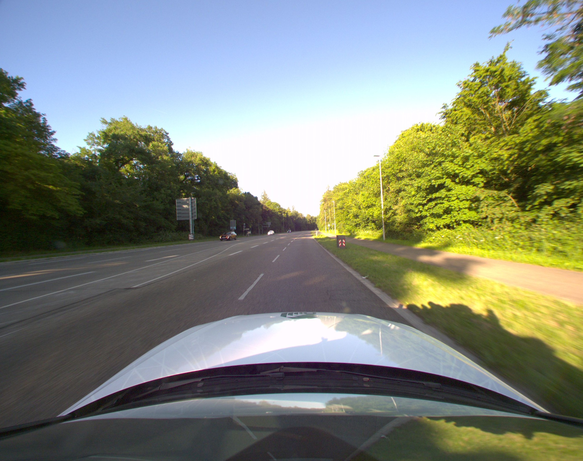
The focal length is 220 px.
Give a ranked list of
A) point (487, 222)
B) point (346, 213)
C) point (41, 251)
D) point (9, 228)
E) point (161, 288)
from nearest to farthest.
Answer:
point (161, 288)
point (487, 222)
point (9, 228)
point (41, 251)
point (346, 213)

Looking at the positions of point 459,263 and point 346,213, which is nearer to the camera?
point 459,263

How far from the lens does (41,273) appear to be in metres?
9.05

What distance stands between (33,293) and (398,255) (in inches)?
545

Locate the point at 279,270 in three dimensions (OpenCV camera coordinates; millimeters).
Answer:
(-636, 1582, 8579)

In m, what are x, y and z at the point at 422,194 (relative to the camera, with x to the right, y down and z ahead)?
(8.97, -2.44, 15.36)

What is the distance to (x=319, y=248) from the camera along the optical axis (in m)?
18.4

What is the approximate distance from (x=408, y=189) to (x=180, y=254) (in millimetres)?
17534

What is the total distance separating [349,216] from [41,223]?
38.8 meters

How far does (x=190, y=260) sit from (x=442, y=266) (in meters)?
12.0

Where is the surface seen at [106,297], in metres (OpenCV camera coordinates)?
(-4.67, 1.65, 5.39)

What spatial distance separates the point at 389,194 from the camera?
974 inches

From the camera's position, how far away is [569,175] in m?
8.66

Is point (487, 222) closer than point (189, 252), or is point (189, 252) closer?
point (487, 222)

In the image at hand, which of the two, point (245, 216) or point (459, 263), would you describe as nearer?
point (459, 263)

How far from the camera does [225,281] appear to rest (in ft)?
22.0

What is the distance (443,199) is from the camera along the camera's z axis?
14.1 metres

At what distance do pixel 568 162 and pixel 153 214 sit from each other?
3645 centimetres

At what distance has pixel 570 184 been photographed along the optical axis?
8093mm

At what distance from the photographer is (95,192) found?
2399 cm

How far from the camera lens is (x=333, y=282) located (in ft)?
21.0

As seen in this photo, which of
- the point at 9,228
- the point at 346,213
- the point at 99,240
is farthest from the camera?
the point at 346,213

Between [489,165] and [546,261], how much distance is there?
306 inches
